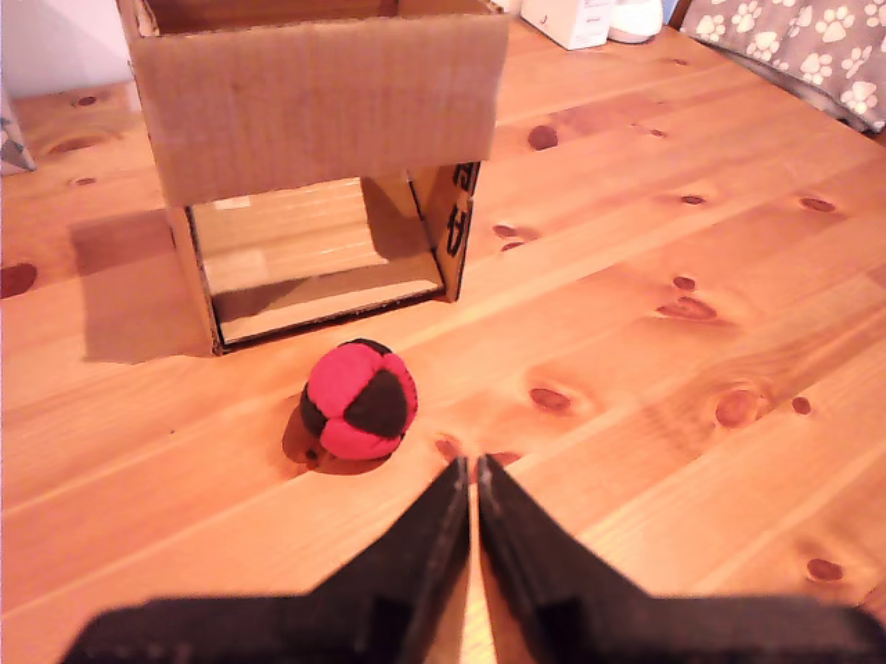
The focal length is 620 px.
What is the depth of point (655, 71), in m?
0.662
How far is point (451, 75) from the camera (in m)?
0.274
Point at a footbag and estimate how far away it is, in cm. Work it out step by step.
Pixel: (362, 403)
Endpoints: (330, 454), (388, 347)
Span in pixels = sqrt((388 - 330)^2 + (454 - 347)^2) = 122 px
Real span: about 5.8 cm
Depth = focal length * real span / span in pixels = 620 * 5.8 / 122 = 29.5 cm
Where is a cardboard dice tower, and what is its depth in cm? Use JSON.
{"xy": [326, 96], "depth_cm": 25.8}
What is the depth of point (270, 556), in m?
0.279
